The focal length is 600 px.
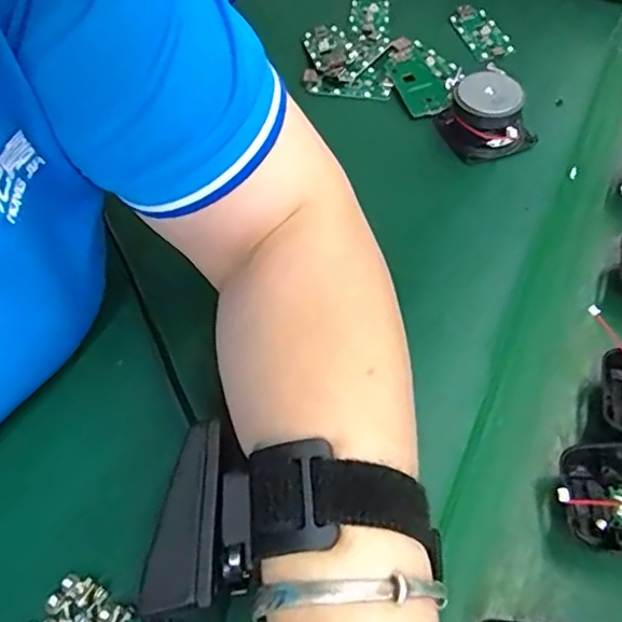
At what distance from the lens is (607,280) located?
13.20 inches

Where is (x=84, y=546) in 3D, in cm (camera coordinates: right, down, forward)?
(-9.4, 9.7, 27.0)

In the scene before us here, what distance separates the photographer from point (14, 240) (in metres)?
0.224

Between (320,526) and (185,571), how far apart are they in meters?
0.056

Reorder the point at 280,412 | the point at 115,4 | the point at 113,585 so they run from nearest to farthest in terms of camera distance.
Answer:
the point at 115,4 → the point at 280,412 → the point at 113,585

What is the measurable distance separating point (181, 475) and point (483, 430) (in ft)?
0.458

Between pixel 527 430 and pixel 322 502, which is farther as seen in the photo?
pixel 527 430

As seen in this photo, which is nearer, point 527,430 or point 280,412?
point 280,412

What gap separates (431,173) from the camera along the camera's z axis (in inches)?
14.92

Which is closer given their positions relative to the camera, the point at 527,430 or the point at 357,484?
the point at 357,484

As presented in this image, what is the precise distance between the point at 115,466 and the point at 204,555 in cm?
8.7

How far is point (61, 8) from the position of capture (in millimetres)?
184

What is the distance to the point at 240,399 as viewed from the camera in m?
0.248

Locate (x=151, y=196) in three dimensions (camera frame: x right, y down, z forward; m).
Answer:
(-0.063, -0.047, 0.241)

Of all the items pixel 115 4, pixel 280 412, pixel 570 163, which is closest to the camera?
pixel 115 4

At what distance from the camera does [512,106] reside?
1.144 feet

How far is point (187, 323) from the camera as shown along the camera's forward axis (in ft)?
1.075

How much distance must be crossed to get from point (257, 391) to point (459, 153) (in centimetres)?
22.9

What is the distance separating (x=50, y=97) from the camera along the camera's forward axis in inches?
7.90

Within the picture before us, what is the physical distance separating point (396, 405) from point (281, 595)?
0.073 m

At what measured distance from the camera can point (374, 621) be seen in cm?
19.3

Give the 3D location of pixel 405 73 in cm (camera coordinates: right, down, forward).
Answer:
(6.9, -17.0, 41.1)

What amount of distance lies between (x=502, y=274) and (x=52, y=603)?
263 mm
